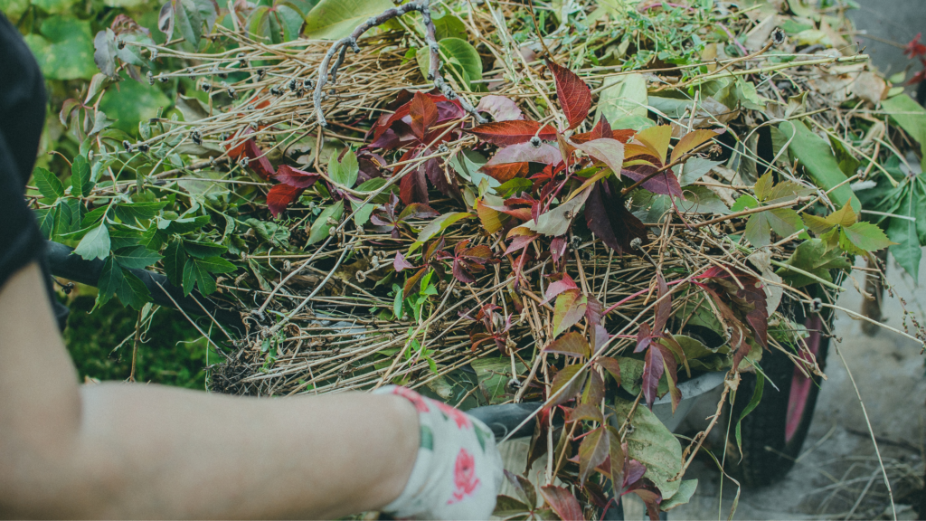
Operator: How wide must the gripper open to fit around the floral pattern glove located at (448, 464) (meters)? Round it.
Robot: 0.10
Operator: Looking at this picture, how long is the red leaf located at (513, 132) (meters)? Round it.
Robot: 0.09
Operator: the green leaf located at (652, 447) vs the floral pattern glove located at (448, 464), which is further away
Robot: green leaf
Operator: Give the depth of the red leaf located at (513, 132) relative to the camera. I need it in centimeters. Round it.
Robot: 61
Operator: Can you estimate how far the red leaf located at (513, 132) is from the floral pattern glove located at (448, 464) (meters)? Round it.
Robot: 0.33
